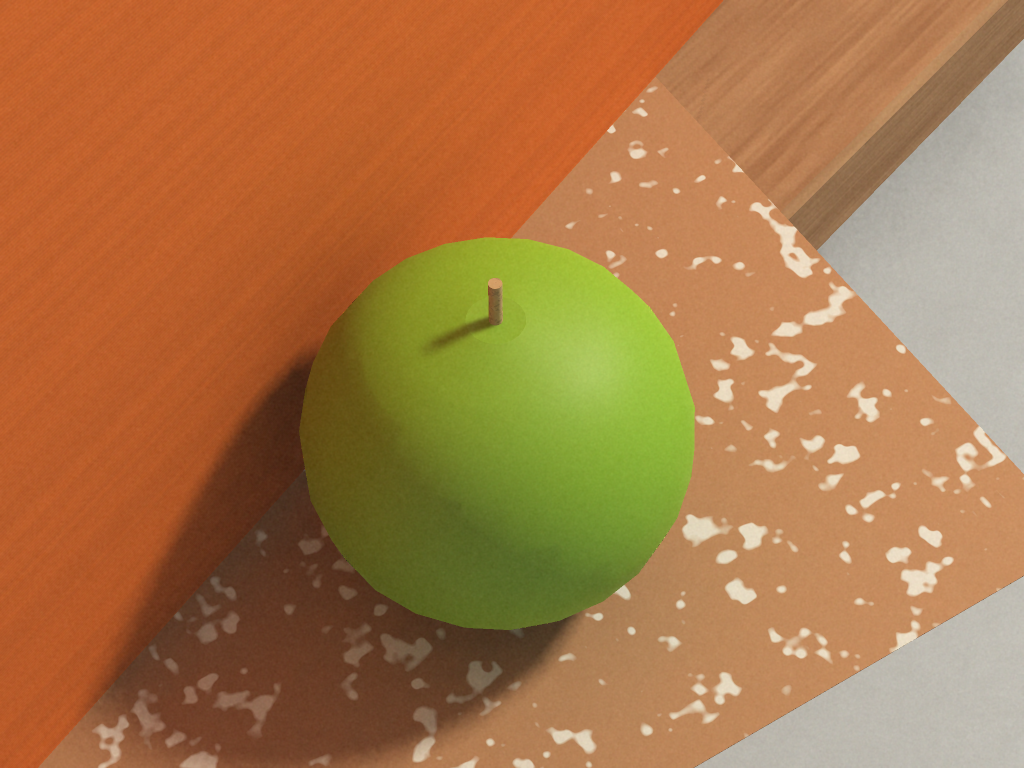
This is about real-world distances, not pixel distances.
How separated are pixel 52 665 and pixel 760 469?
0.150 m

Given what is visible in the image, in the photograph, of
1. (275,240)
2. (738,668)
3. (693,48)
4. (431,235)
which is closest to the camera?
(275,240)

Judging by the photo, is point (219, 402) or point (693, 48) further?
point (693, 48)

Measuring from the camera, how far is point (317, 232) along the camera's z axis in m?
0.385

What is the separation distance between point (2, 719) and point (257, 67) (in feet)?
0.414

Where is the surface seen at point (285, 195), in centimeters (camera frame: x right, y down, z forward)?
(-4.1, -3.4, 36.8)

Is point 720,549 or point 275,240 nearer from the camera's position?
point 275,240

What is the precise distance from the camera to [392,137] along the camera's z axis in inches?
15.50

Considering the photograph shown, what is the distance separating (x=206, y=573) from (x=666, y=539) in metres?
0.093

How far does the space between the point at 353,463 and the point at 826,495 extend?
0.111 meters

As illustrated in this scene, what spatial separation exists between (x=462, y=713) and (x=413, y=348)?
0.077 metres

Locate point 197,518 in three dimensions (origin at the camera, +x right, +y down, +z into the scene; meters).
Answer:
(-0.061, 0.026, 0.398)

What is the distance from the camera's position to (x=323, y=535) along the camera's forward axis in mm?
420

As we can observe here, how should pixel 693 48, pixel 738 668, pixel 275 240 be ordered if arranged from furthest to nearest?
pixel 693 48, pixel 738 668, pixel 275 240

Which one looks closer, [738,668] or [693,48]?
[738,668]

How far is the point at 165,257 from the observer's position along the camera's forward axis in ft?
1.125

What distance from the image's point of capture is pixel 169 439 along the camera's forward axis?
1.225ft

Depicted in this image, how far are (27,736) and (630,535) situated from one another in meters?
0.118

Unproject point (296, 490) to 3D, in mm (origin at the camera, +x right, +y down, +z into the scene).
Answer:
(-45, 22, 426)

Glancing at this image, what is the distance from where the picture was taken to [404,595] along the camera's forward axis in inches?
14.79

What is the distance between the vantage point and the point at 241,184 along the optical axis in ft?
1.159

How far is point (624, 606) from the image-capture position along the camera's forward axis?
1.342ft

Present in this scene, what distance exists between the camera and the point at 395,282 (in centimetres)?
37.8
